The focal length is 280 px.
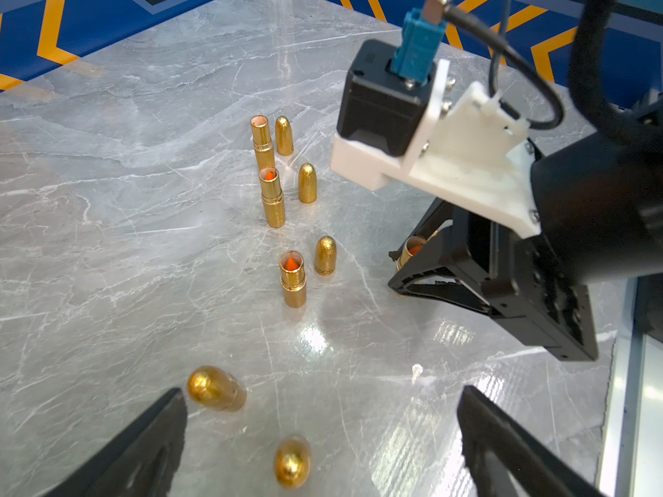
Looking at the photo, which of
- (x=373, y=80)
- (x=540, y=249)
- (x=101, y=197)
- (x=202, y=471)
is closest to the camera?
(x=373, y=80)

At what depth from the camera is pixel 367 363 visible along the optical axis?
21.3cm

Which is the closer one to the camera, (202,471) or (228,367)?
(202,471)

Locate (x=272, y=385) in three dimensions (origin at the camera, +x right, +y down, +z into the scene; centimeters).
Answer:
(-4.3, 9.2, 20.1)

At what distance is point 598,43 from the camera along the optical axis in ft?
0.239

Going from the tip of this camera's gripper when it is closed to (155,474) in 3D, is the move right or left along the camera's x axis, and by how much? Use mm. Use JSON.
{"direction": "left", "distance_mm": 47}

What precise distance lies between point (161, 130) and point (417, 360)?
36.0cm

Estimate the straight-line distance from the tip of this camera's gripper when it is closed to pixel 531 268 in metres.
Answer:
0.101

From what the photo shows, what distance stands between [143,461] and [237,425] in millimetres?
133

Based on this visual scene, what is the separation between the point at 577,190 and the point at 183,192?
0.996 ft

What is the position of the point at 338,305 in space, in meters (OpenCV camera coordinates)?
(0.005, 0.044, 0.233)

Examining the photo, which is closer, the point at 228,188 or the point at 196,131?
the point at 228,188

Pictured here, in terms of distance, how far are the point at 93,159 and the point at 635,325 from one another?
21.28 inches

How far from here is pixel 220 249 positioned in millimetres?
252

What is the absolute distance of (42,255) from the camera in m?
0.239

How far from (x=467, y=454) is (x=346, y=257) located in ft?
0.570

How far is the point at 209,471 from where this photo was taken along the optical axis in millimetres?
175

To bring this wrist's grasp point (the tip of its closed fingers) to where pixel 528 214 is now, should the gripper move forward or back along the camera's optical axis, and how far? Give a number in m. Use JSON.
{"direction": "forward", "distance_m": 0.024}

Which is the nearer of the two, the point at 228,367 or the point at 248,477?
the point at 248,477

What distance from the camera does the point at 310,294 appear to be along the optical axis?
237mm

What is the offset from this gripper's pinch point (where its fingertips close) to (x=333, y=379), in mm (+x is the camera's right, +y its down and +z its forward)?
(4, 41, 110)

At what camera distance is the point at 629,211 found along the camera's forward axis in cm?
10.4

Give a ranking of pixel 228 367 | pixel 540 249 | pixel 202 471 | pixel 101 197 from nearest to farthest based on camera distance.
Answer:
pixel 540 249 → pixel 202 471 → pixel 228 367 → pixel 101 197

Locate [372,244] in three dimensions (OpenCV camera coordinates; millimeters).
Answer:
(38, -4, 265)

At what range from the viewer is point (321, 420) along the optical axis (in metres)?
0.193

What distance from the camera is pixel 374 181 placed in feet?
0.410

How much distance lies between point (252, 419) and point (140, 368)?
0.090 metres
